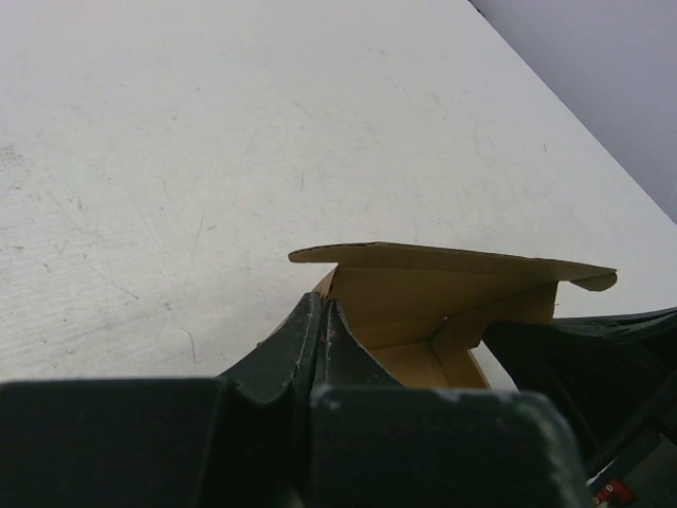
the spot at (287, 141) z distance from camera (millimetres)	328
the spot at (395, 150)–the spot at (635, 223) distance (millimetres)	303
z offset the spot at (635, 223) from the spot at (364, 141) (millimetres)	99
